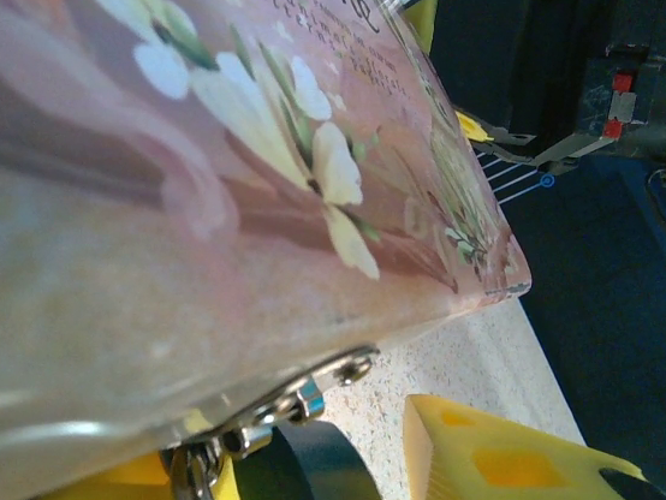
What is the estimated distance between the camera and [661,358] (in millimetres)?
577

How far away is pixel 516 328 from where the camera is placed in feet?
1.678

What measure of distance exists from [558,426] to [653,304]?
22.3cm

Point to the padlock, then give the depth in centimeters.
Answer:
(201, 489), 5.9 centimeters

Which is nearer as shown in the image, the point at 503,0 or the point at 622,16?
the point at 622,16

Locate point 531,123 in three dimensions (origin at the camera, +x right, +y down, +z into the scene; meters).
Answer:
(0.073, -0.047, 0.172)

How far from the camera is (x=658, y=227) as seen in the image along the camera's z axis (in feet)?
1.894

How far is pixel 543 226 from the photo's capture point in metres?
0.641

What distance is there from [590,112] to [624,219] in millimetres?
534

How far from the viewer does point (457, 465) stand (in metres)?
0.064

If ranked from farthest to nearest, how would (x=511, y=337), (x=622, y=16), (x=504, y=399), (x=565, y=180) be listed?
1. (x=565, y=180)
2. (x=511, y=337)
3. (x=504, y=399)
4. (x=622, y=16)

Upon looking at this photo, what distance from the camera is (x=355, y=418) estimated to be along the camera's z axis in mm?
190

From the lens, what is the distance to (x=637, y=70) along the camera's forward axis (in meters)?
0.142

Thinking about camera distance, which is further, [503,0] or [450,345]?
[450,345]

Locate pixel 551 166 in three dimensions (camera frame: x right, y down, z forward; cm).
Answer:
(9.6, -3.7, 20.7)

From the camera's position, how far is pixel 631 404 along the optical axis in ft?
1.946

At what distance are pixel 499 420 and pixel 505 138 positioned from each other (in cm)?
13.5

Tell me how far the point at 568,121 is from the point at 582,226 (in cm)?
52.9
